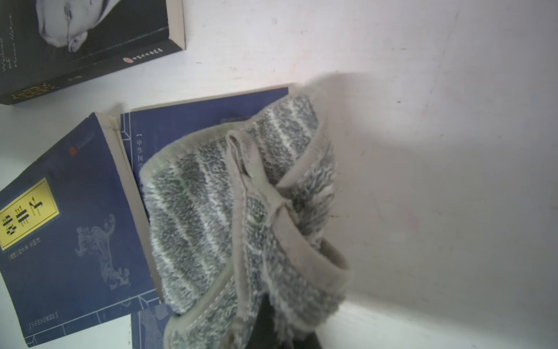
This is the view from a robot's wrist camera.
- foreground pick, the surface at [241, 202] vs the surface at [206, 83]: surface at [241, 202]
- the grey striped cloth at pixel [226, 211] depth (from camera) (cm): 10.5
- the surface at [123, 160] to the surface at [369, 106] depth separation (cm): 3.8
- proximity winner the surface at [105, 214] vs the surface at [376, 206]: surface at [376, 206]
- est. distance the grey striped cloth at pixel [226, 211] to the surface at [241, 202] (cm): 1.7
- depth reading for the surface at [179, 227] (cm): 11.0
